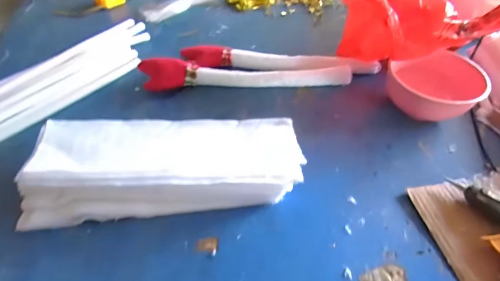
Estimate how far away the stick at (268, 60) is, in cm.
59.4
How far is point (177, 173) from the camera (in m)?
0.38
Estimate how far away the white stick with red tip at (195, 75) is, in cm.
56.5
